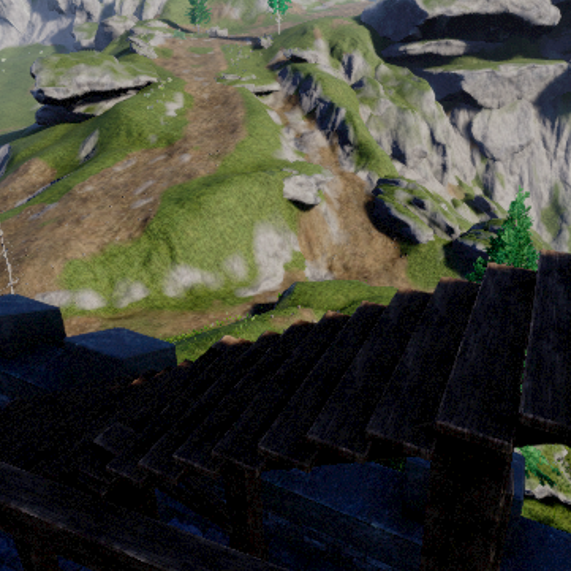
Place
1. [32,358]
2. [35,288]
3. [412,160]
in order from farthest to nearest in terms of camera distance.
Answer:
[412,160] → [35,288] → [32,358]

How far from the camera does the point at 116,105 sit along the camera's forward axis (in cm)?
5250

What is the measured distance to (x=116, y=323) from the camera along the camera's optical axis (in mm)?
33210

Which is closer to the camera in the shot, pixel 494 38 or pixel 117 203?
pixel 117 203

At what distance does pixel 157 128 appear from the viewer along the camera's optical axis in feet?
163

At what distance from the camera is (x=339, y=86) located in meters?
58.4

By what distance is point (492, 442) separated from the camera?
91.2 inches

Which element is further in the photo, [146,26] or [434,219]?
[146,26]

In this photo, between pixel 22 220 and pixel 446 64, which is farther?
pixel 446 64

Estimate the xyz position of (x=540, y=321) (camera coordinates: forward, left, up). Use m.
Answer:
(2.75, -1.40, -0.18)

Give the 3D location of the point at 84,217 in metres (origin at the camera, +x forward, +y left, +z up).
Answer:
(39.41, 15.30, 5.52)

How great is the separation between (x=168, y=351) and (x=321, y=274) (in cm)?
3327

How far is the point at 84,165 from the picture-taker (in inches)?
1891

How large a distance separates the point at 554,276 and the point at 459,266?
40.7 meters

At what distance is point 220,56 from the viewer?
67.6 m

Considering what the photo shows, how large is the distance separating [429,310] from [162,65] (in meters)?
69.5

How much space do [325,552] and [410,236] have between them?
125ft

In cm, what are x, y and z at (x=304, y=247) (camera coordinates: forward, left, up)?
(4279, -170, 349)

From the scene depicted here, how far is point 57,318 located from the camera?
36.0ft

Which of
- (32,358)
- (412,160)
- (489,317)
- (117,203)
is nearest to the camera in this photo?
(489,317)

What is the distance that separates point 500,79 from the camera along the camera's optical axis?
65767 millimetres

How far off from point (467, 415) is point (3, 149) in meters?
69.3

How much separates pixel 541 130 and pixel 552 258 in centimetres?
7816
